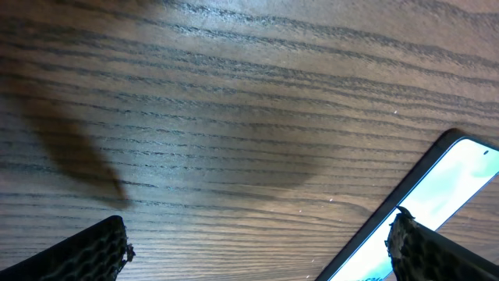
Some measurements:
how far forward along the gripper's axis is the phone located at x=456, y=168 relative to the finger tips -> 6.2 centimetres
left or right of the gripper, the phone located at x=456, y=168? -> Right
